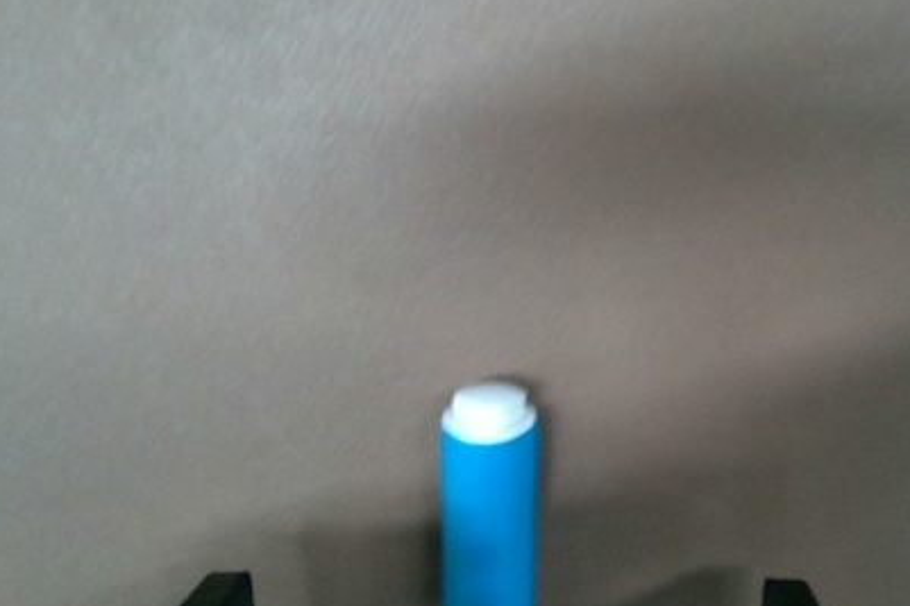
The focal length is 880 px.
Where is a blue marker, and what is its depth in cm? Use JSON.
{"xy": [491, 423], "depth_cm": 14.4}
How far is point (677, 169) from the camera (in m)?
0.142
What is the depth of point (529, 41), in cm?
13.9
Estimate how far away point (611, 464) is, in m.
0.153
